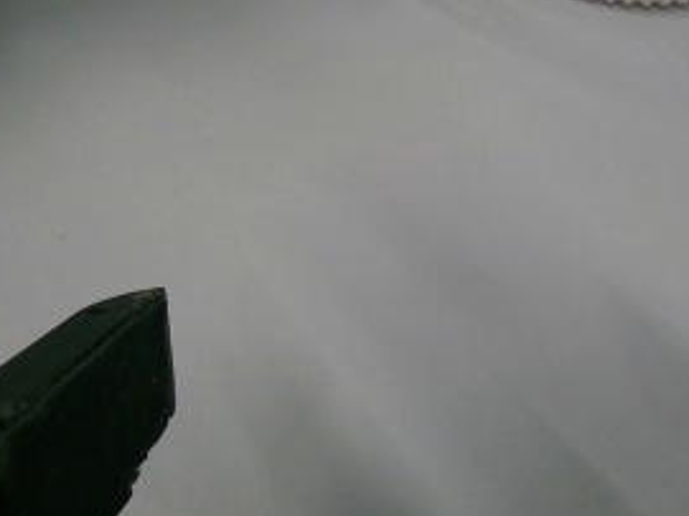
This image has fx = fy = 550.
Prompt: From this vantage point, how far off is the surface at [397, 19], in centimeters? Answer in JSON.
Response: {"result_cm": 23.5}

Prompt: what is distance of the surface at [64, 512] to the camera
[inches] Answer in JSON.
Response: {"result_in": 2.5}

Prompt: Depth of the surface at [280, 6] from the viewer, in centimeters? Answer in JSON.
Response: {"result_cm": 25.6}

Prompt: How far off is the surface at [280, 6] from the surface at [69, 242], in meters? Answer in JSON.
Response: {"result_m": 0.144}

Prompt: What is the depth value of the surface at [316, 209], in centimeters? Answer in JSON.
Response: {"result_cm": 17.5}

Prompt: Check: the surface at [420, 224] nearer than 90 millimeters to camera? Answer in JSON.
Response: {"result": false}

